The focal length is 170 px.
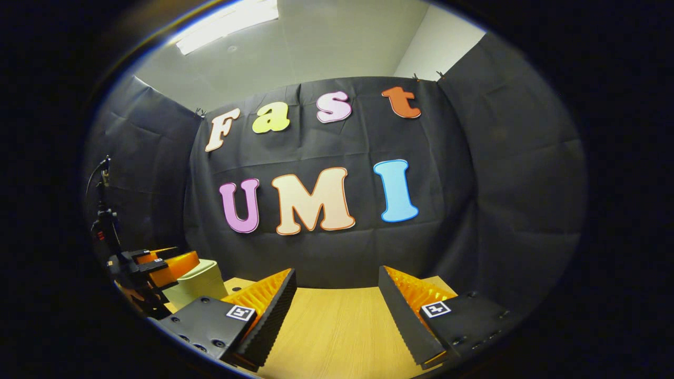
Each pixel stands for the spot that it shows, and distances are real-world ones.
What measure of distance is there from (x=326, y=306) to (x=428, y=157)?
0.869 metres

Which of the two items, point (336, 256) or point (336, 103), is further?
point (336, 103)

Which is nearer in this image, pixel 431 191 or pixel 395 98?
pixel 431 191

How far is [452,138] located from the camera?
26.46 inches

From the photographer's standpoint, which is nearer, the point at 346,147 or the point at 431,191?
the point at 431,191

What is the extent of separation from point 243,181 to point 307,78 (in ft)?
6.682

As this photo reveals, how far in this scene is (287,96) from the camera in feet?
2.831

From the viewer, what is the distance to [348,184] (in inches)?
28.45

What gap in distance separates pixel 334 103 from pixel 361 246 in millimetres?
851

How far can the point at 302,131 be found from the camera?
79.7 centimetres

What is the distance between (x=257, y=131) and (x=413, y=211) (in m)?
0.936

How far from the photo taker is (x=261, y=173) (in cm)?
77.3

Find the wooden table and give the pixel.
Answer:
[337, 331]

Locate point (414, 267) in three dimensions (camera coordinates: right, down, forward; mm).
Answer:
(352, 377, 640)

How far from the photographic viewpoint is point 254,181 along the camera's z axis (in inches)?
30.02

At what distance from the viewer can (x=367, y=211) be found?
693 millimetres

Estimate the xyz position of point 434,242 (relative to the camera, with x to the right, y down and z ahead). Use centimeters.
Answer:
(43.6, 24.5, 63.2)

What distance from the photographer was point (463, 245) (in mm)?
606
